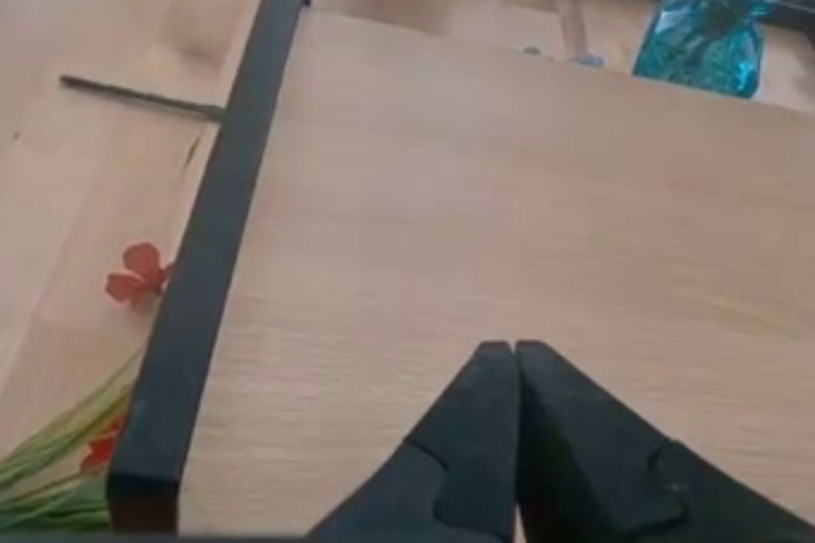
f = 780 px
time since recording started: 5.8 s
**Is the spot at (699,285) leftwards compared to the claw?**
No

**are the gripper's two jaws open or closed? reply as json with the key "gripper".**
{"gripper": "closed"}

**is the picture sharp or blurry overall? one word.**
blurry

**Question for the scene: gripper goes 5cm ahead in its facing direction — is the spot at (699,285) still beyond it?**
Yes

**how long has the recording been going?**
5.8 seconds

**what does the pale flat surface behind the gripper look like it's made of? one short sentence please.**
it looks like light wood or a wood-effect board.

